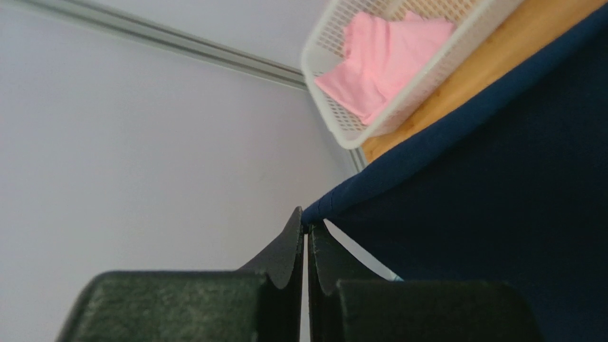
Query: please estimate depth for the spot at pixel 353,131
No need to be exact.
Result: 53 cm
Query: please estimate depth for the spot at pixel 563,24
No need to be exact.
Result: 36 cm
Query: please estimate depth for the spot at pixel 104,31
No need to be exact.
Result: 50 cm
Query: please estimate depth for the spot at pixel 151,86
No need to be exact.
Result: 50 cm
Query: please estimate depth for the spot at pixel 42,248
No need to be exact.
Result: 32 cm
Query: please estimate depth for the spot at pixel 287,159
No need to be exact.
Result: 59 cm
